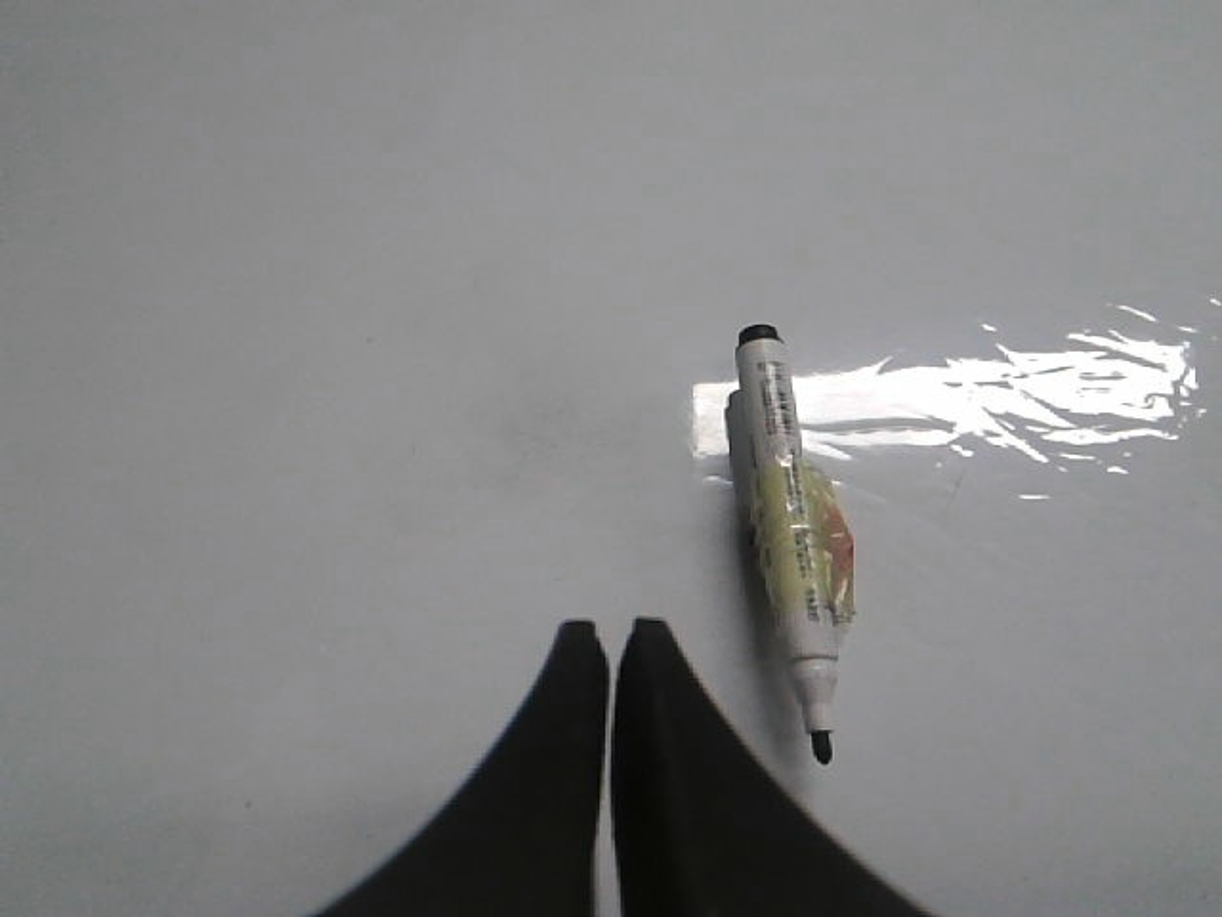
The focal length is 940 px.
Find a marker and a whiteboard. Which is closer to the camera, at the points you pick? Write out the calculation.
Marker: pixel (791, 535), depth ~ 26.4 cm
Whiteboard: pixel (344, 287), depth ~ 33.4 cm
Comparison: 26.4 < 33.4
Answer: marker
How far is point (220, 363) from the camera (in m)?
0.321
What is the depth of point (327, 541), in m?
0.293
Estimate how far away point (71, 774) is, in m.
0.266
